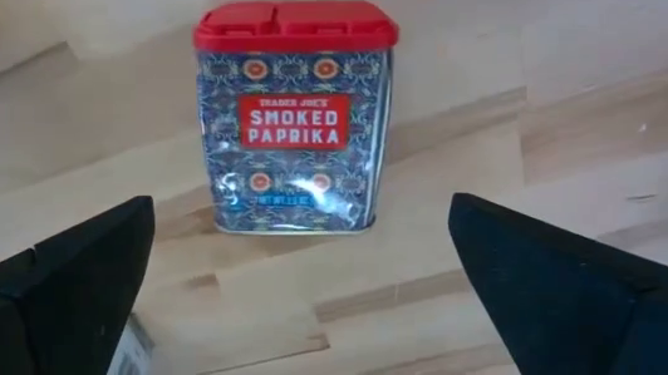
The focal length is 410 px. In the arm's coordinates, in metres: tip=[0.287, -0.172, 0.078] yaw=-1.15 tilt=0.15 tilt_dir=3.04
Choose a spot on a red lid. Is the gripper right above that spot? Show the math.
Red lid: at (328, 24)
Where the gripper would land: (313, 143)
Offset right in the image ≈ 0.003 m
Offset up in the image ≈ 0.043 m
Image right, in the arm's axes = (cos(yaw), sin(yaw)) = (cos(-1.15), sin(-1.15)) = (0.408, -0.913)
Image up, in the arm's axes = (-sin(yaw), cos(yaw)) = (0.913, 0.408)
Move = offset right * image right + offset up * image up = 0.003 * (0.408, -0.913) + 0.043 * (0.913, 0.408) = (0.040, 0.015) m
New position = tip + move = (0.287, -0.172) + (0.040, 0.015) = (0.327, -0.157) m
Distance to move = sqrt(0.040^2 + 0.015^2) = 0.043 m
Lined up (within 0.02 m)? 0.043 >= 0.02, so no
